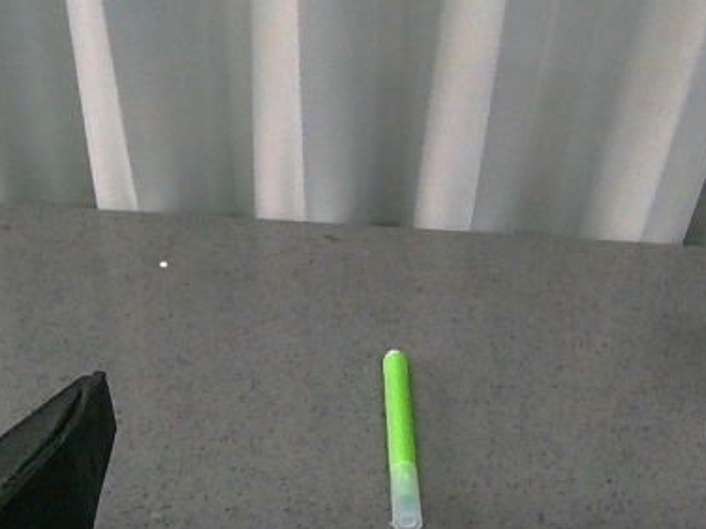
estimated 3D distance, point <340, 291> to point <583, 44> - 29.0 cm
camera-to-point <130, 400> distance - 47.3 cm
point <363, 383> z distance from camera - 49.7 cm
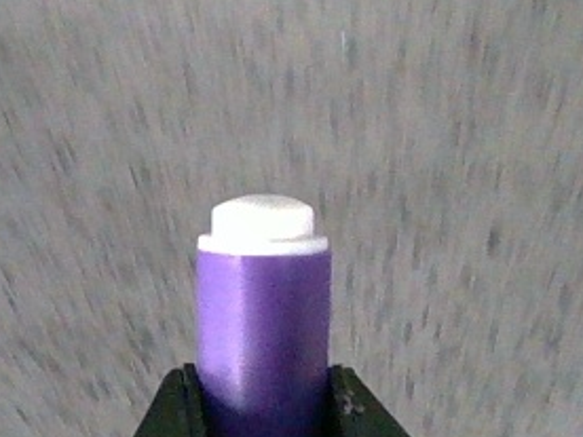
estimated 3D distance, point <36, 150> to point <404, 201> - 8.1 cm
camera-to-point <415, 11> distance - 19.0 cm
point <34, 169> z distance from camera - 18.2 cm
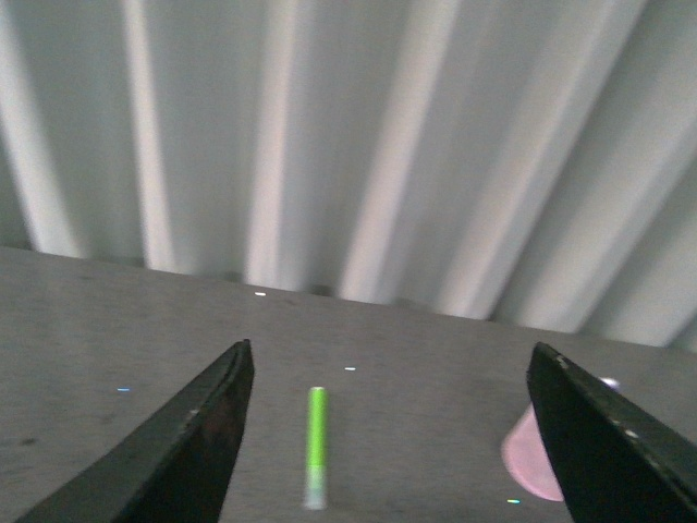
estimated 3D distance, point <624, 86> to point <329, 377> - 50.6 cm
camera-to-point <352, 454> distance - 45.2 cm
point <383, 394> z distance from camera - 52.8 cm
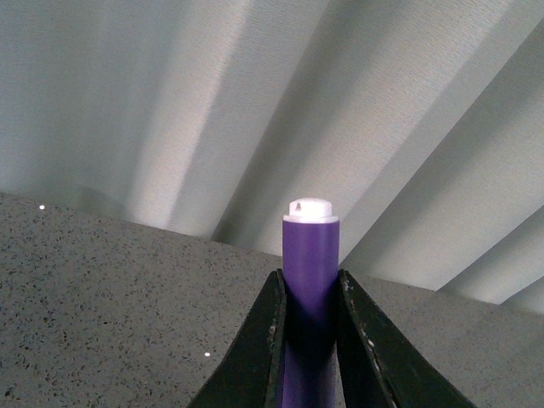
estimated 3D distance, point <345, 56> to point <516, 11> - 12.0 cm
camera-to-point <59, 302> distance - 23.8 cm
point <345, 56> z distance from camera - 29.2 cm
